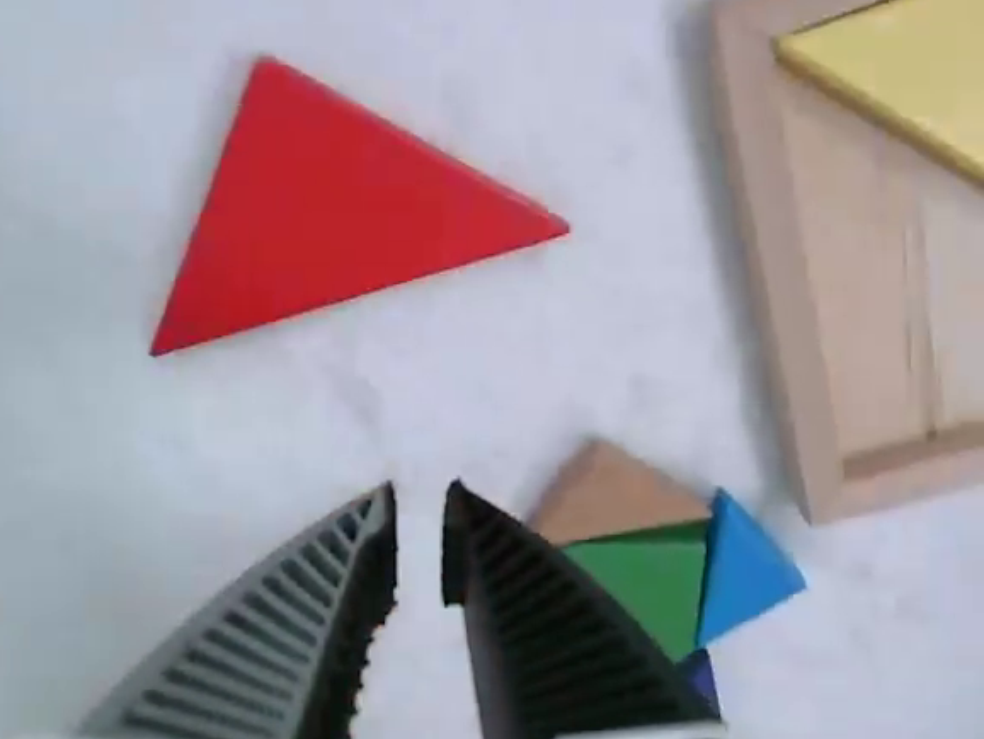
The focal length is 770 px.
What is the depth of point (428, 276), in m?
0.17
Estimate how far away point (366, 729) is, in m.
0.24
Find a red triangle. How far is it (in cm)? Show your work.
Location: (327, 217)
Edges: (294, 68), (361, 295)
Span in pixels = √((361 − 294)² + (295 − 68)²) = 237 px
Real span ≈ 4.8 cm
Distance = focal length × real span ÷ span in pixels = 770 × 4.8 ÷ 237 = 15.6 cm
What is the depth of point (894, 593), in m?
0.23
